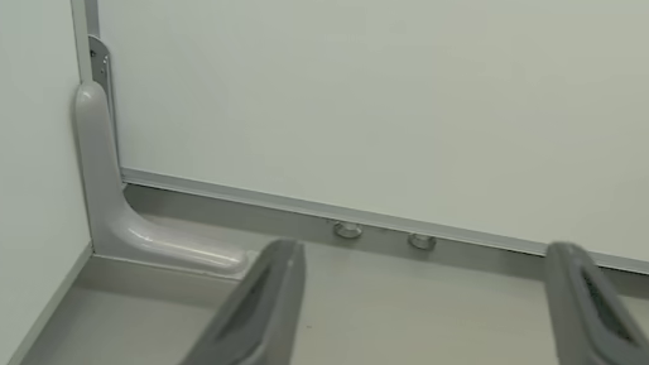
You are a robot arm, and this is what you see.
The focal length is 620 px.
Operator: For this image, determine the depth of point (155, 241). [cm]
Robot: 64.5
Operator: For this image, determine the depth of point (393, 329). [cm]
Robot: 71.3
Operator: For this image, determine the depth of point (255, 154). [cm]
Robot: 73.1
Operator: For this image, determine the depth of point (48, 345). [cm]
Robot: 64.7
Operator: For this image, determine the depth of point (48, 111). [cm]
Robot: 52.0
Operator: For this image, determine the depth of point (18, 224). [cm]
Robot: 50.2
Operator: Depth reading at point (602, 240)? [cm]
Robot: 74.0
